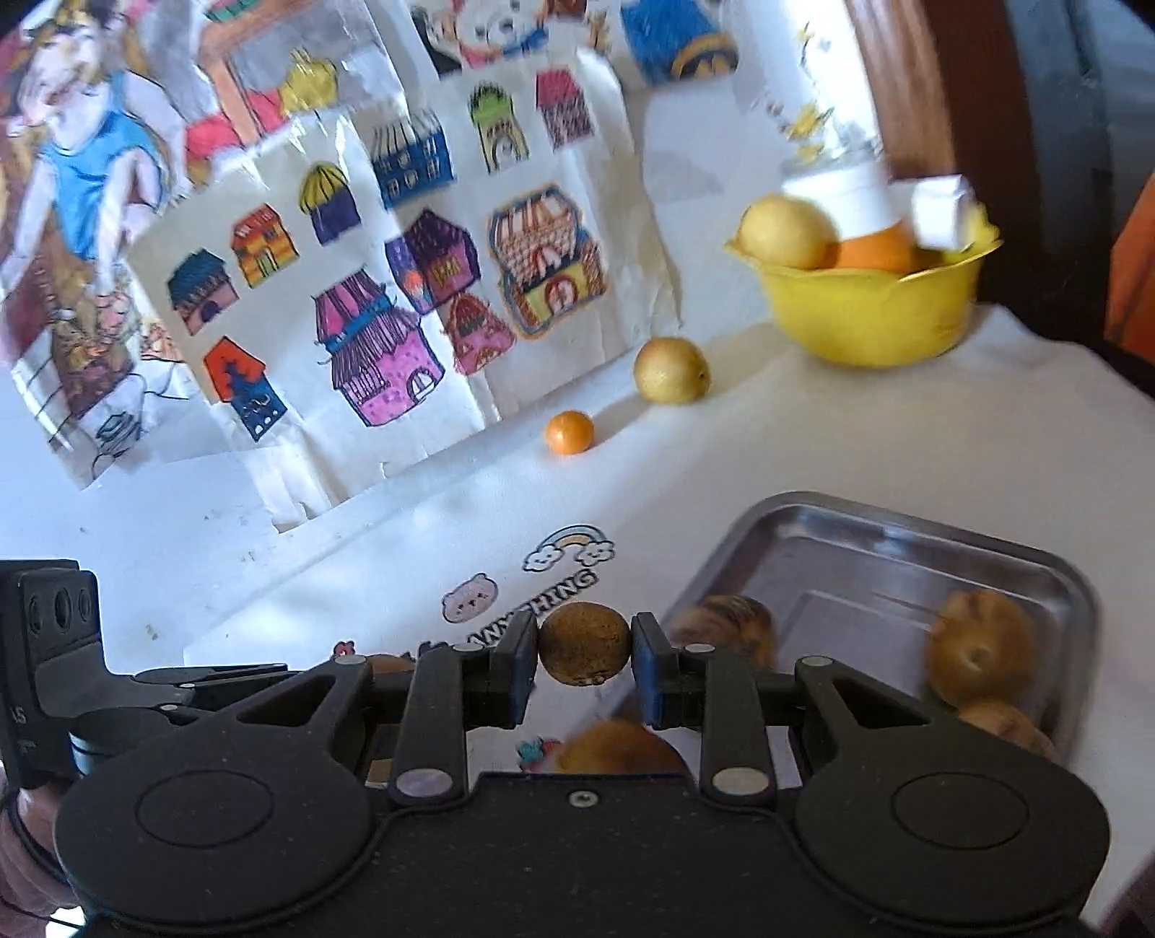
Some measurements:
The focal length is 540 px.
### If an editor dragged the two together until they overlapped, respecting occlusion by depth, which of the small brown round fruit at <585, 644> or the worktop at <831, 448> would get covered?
the worktop

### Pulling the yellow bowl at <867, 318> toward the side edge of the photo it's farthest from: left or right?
left

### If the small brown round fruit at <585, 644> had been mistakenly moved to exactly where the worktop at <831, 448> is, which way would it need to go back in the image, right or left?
left

